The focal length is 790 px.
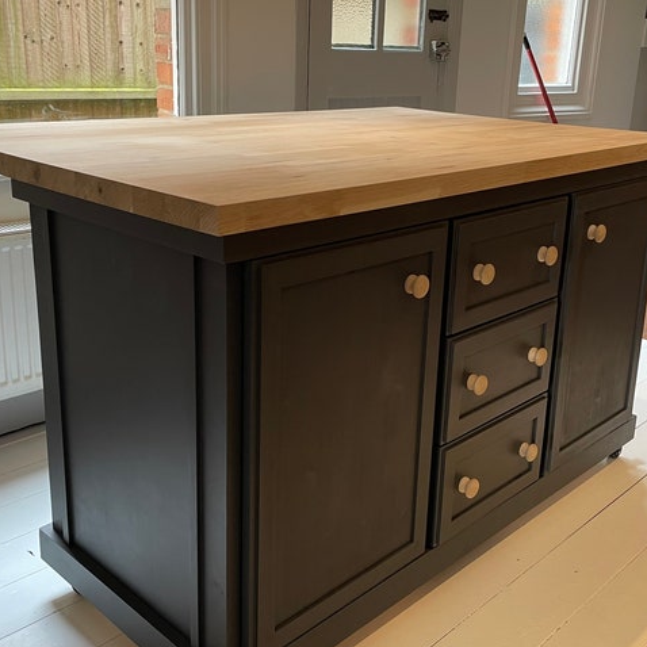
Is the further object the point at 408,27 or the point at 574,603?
the point at 408,27

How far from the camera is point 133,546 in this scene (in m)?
1.40

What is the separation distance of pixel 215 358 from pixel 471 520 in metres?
0.81

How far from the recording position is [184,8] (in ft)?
7.54

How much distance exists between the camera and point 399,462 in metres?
1.43

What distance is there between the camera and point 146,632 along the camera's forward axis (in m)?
1.38

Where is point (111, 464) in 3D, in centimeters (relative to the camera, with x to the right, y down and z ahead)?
(-37, 25, 140)

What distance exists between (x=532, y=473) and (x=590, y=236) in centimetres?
55

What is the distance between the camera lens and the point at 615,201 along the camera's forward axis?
1763mm

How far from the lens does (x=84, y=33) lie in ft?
7.36

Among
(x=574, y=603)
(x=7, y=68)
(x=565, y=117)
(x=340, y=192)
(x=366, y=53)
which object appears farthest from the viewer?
(x=565, y=117)

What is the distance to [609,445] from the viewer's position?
2094 mm

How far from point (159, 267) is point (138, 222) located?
7 cm

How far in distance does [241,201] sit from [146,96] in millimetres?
1676

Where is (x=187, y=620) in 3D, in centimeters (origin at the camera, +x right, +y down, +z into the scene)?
(-22, 49, 132)

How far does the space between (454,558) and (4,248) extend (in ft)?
4.36

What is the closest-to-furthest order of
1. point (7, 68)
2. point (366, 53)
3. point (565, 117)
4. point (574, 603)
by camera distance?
point (574, 603) < point (7, 68) < point (366, 53) < point (565, 117)

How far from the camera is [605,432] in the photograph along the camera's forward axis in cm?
206

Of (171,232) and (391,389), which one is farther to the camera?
(391,389)

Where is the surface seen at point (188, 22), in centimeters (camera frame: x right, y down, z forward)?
(-40, -89, 231)

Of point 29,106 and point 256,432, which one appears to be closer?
point 256,432

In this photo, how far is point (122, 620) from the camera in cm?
144

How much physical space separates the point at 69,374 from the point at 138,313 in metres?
0.30
